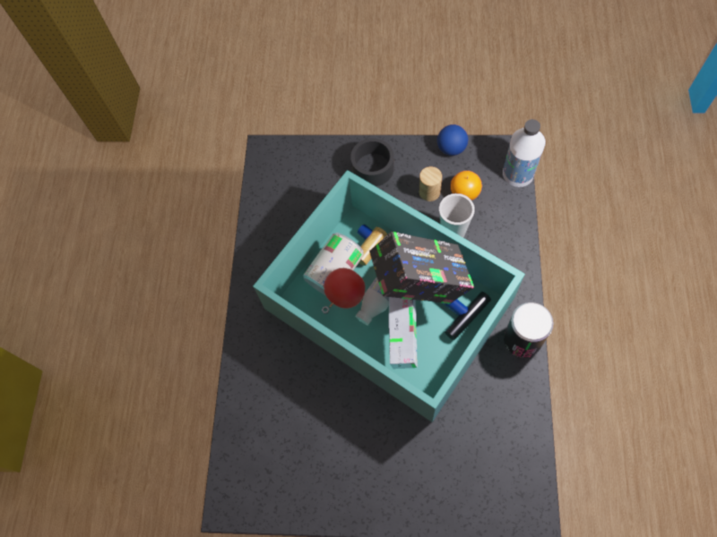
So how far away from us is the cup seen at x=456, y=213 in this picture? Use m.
1.41 meters

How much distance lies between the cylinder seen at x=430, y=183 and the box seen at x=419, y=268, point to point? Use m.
0.29 meters

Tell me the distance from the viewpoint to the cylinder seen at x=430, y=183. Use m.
1.41 meters

